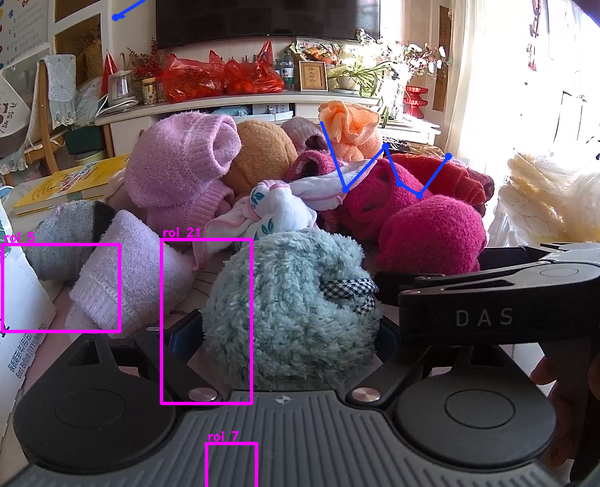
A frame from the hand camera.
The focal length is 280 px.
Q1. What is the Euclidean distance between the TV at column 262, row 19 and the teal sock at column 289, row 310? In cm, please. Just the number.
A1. 156.3

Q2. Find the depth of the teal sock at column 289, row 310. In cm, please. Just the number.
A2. 10.6

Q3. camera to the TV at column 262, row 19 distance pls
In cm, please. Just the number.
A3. 108.9

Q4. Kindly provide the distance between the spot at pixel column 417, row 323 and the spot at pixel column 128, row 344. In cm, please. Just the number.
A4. 10.1

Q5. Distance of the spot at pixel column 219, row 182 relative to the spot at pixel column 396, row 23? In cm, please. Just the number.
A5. 167.4

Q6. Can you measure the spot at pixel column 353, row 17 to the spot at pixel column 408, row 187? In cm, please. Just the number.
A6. 152.0

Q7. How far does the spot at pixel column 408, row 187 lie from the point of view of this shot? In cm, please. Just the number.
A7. 18.2

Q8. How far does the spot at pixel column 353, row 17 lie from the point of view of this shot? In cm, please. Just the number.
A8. 108.5

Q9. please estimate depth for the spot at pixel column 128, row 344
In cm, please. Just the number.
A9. 8.4

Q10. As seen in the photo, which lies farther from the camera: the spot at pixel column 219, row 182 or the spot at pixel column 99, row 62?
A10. spot at pixel column 99, row 62

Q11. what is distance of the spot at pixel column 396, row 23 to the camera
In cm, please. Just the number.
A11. 111.3

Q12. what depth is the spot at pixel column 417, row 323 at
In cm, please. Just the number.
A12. 8.4

